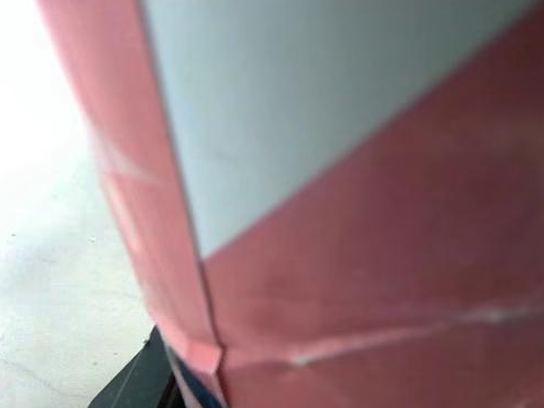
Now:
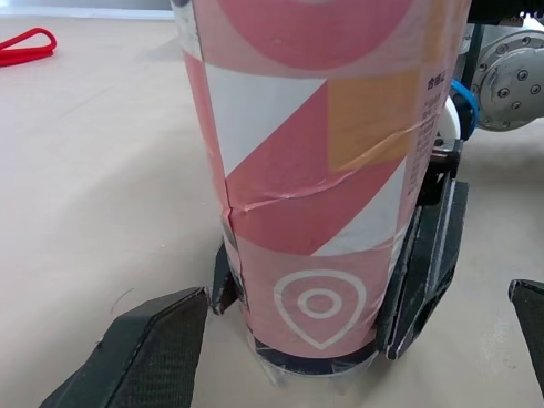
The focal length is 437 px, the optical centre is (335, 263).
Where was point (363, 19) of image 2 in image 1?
moved
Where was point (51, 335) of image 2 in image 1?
out of view
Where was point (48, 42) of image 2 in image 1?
out of view
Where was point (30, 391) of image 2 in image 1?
out of view
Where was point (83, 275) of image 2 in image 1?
out of view
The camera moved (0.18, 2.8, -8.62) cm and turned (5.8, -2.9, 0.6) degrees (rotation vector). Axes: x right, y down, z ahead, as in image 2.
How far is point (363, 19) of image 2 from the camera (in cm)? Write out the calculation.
In image 1: it moved, so can't triangulate
Depth ~ 6.4 cm
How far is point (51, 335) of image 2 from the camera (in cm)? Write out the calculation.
In image 1: out of view, so can't triangulate
Depth ~ 15.1 cm
